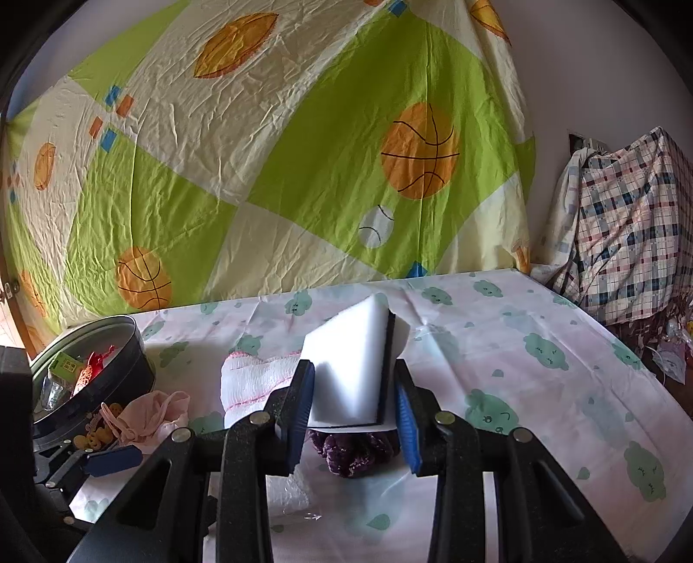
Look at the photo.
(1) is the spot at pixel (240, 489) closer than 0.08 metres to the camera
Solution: Yes
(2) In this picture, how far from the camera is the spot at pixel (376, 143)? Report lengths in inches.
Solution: 14.4 inches
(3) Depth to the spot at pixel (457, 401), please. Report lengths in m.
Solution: 0.201 metres
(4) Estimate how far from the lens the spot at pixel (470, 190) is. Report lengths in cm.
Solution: 39.3 centimetres
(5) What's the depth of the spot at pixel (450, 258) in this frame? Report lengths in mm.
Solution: 448 millimetres
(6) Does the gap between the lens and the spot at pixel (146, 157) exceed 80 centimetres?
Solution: No
